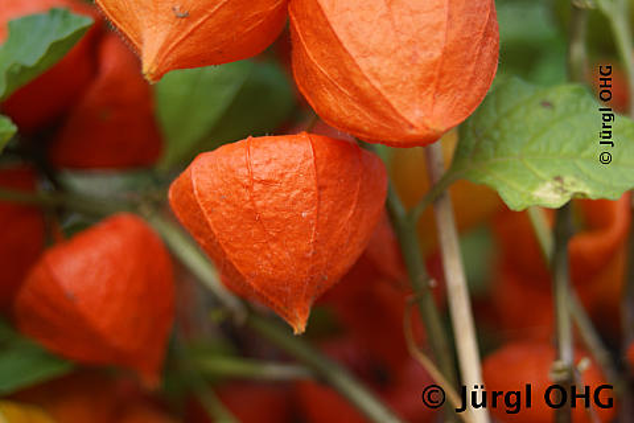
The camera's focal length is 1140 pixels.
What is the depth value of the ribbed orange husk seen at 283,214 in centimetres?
23.8 cm or so.
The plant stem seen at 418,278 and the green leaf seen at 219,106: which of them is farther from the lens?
the green leaf
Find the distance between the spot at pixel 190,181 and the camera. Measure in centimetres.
Looks like 24.3 cm.
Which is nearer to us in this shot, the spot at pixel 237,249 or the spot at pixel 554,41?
The spot at pixel 237,249.
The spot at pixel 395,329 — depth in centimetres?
Somewhere near 35.7 cm.
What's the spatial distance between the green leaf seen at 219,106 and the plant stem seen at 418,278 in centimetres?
Around 10.1 cm, point to point.
